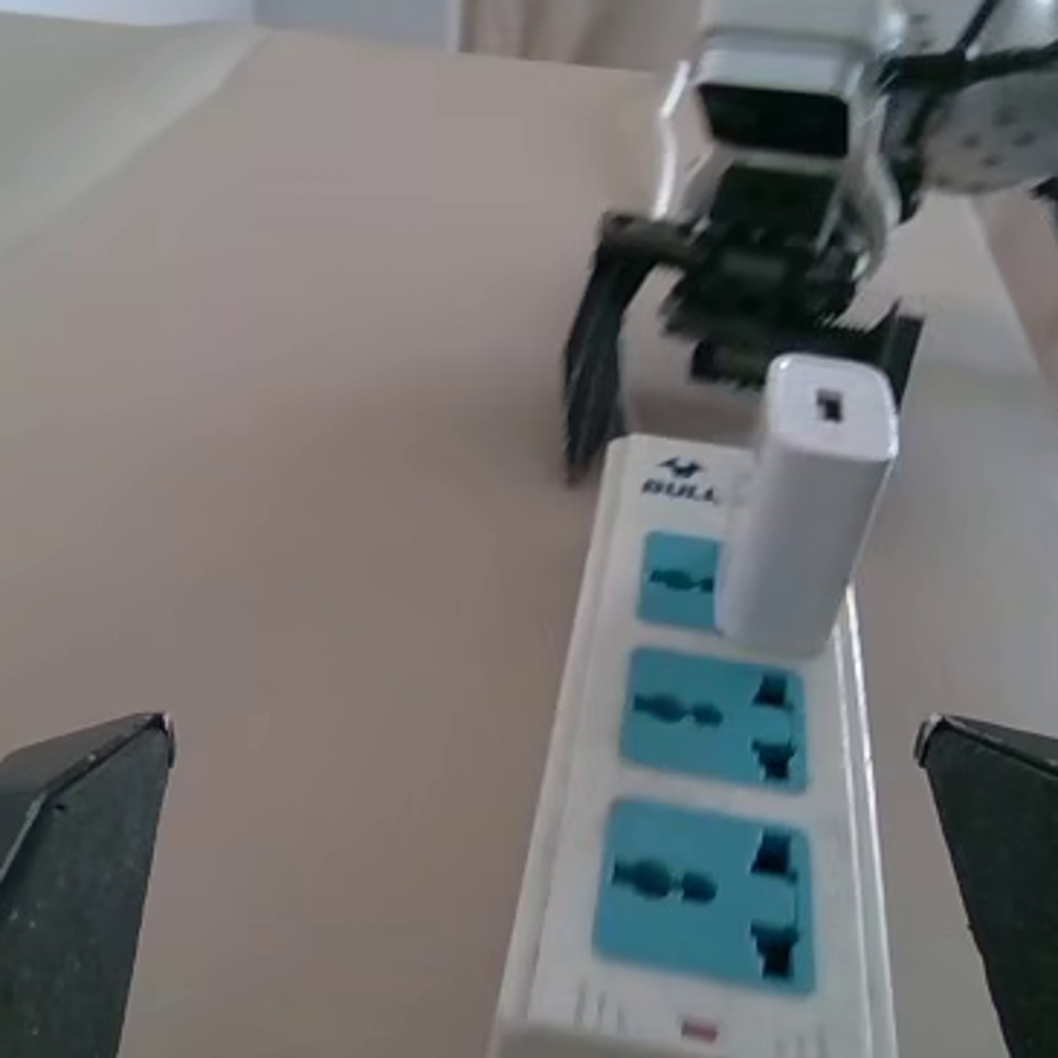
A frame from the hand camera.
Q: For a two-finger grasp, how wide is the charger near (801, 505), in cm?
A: roughly 2.2 centimetres
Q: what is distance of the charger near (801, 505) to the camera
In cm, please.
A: The camera is 19.8 centimetres from the charger near (801, 505).
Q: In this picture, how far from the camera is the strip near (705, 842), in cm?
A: Its depth is about 18.2 centimetres.
